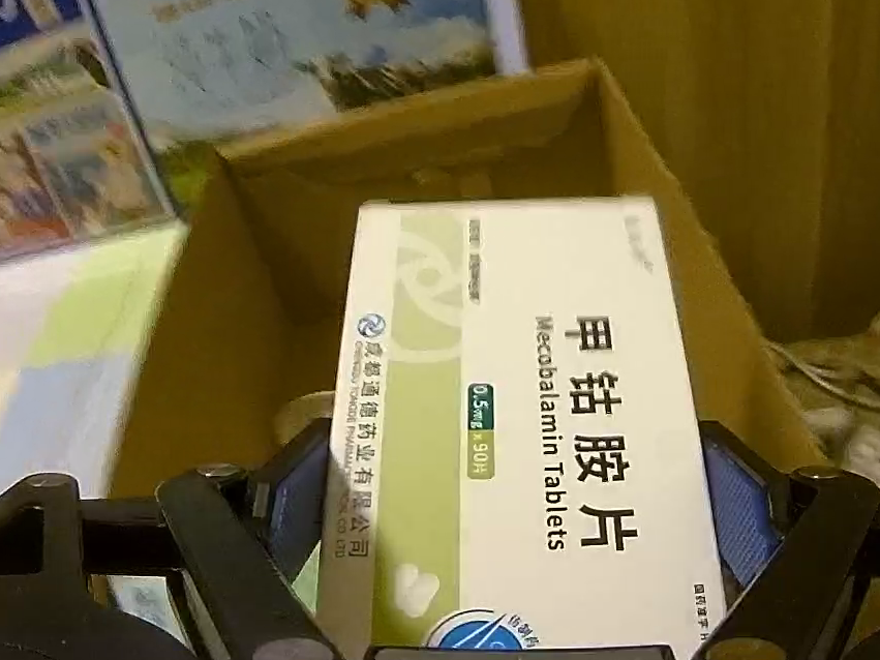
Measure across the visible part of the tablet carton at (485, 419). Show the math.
Real span ~ 6.2 cm
Opposite edges: (334, 412), (698, 430)
Apparent span = sqrt((698 - 334)**2 + (430 - 412)**2) = 364 px
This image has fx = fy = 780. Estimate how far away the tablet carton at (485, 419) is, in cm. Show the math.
Distance = focal length * real span / apparent span = 780 * 6.2 / 364 = 13.3 cm
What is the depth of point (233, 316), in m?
0.37
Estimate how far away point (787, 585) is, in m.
0.07
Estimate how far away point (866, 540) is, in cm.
8.1
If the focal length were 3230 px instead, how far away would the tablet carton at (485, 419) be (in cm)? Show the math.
Distance = focal length * real span / apparent span = 3230 * 6.2 / 364 = 55.0 cm
